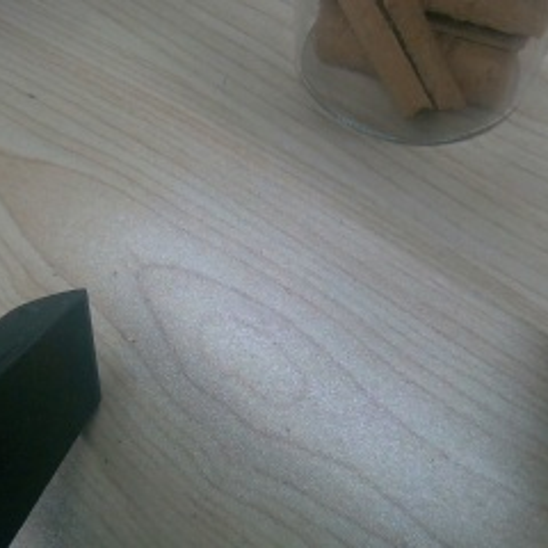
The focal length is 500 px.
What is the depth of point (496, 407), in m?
0.10
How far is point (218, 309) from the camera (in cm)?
11.3
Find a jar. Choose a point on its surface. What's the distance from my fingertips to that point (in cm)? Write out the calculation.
Where the fingertips would meet: pixel (331, 303), depth ≈ 11.2 cm
Jar: pixel (418, 67), depth ≈ 11.5 cm
Ahead = object depth − fingertip depth = 11.5 − 11.2 = 0.3 cm
Right of the fingertips ≈ 2.0 cm
Down from the fingertips ≈ -5.4 cm
Straight-line distance = √(ahead² + right² + down²) = √(0.3² + 2.0² + (-5.4)²) = 5.8 cm
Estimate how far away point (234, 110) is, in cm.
14.1
